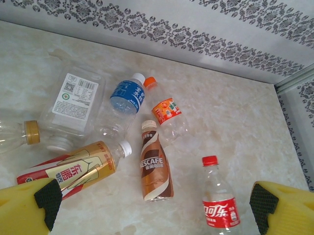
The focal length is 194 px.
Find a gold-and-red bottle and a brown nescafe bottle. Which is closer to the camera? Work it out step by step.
Gold-and-red bottle: pixel (74, 169), depth ≈ 29.6 cm
Brown nescafe bottle: pixel (155, 169), depth ≈ 35.8 cm
Compare the depths: 29.6 < 35.8
Closer to the camera: gold-and-red bottle
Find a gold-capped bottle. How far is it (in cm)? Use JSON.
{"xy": [17, 134], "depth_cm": 30.5}
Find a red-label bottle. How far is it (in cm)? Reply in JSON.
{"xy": [218, 208], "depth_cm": 35.1}
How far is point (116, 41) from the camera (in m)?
0.496
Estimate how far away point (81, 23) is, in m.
0.438
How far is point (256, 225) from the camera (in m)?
0.469
